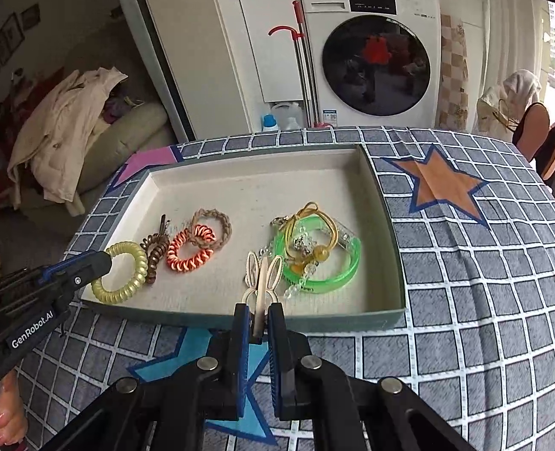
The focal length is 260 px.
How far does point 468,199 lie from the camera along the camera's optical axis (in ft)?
0.857

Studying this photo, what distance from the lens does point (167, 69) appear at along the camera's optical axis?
2.818 feet

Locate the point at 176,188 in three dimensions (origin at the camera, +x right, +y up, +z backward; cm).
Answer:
(-14.2, 5.5, -35.2)

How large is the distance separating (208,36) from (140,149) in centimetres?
49.7

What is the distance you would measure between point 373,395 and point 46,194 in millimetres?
1197

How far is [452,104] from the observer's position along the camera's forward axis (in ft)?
3.299

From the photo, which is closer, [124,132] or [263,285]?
[263,285]

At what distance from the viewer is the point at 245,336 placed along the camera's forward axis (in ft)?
0.296

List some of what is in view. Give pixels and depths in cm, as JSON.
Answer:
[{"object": "pale jacket", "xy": [66, 125], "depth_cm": 75.2}, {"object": "checked tablecloth", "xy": [477, 296], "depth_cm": 17.9}, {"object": "cream bunny-ear hair clip", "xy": [261, 281], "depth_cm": 13.4}, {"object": "washing machine", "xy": [374, 52], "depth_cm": 90.5}]

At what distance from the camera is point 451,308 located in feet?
0.591

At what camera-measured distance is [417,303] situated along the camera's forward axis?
0.626 ft

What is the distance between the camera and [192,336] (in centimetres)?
20.0

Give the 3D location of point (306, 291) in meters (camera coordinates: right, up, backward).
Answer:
(0.024, -0.054, -0.210)

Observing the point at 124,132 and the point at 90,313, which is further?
the point at 124,132

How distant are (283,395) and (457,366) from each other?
6.80 inches

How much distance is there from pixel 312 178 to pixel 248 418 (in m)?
0.262

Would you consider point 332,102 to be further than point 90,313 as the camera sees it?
Yes

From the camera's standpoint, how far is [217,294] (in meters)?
0.224
